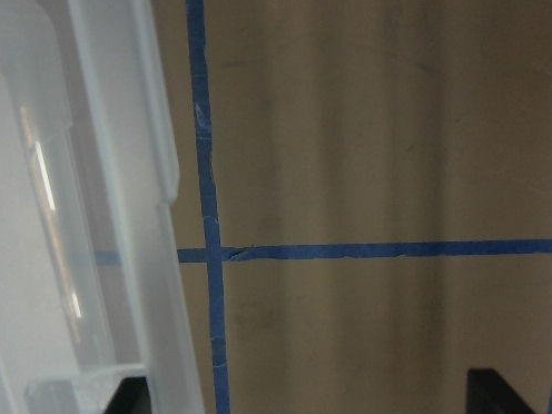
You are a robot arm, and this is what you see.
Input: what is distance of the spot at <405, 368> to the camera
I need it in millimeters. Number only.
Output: 363
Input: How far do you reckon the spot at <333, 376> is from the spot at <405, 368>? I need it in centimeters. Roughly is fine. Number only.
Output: 5
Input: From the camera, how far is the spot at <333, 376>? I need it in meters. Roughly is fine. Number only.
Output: 0.36
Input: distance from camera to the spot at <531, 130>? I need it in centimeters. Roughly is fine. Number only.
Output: 31
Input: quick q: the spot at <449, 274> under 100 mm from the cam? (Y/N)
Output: N
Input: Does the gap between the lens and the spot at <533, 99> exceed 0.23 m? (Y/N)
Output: Y
